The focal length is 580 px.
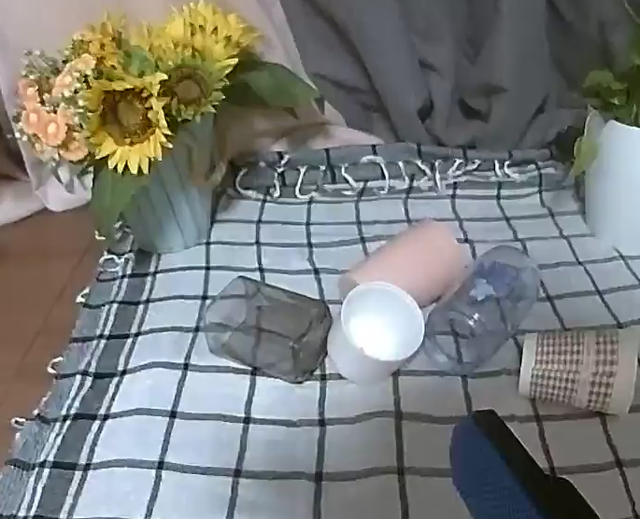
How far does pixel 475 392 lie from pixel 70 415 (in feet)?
1.101

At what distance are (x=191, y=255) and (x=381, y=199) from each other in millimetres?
253

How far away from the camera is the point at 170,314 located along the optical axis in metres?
0.550

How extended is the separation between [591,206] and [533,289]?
0.215 meters

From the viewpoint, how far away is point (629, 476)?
0.363 metres

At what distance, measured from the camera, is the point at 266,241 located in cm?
65.8

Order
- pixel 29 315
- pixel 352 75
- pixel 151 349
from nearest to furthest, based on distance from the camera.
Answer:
pixel 151 349
pixel 29 315
pixel 352 75

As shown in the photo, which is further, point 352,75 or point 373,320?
point 352,75

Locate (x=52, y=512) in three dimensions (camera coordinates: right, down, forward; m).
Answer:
(-0.187, 0.188, 0.355)

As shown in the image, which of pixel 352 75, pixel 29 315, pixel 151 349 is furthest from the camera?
pixel 352 75

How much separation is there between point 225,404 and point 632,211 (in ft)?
1.572

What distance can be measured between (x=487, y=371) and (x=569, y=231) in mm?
266

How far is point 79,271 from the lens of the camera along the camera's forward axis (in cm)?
62.9

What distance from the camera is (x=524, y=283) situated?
474 millimetres

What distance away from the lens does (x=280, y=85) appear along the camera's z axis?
2.076ft

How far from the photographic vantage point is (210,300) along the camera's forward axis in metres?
0.568

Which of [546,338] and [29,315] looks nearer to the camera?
[546,338]

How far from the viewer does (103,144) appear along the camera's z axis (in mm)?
491

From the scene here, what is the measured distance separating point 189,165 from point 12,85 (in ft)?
0.911

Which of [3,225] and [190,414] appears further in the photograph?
[3,225]

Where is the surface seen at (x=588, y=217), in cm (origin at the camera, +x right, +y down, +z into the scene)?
(33.0, -4.8, 64.6)

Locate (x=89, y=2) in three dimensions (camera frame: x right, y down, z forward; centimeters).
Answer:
(-26.3, -30.9, 59.2)

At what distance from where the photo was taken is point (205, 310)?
21.80 inches
